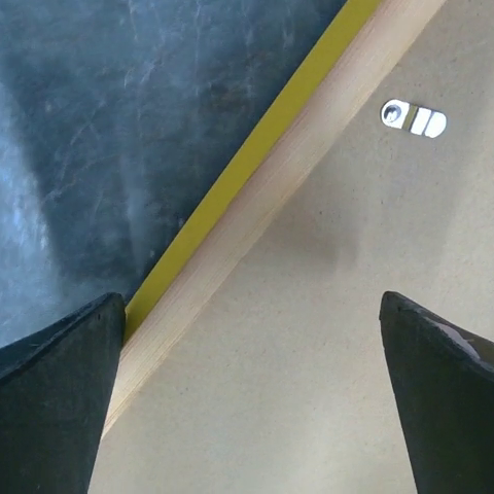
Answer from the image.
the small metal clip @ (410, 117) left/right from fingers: Right 53 mm.
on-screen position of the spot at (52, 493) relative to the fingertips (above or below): Below.
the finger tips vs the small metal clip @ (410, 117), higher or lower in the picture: Lower.
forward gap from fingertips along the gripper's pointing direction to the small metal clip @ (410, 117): 47 mm.
